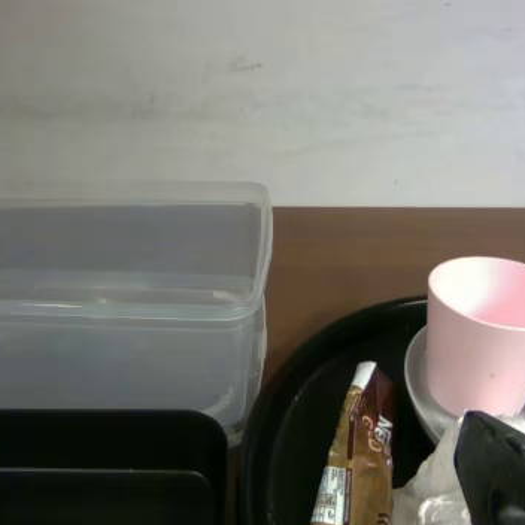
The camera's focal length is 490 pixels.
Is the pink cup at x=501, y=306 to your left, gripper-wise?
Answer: no
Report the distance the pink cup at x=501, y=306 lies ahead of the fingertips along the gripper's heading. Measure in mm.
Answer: ~189 millimeters
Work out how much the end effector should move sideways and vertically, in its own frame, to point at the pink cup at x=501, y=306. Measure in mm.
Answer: right 172 millimeters, then down 80 millimeters
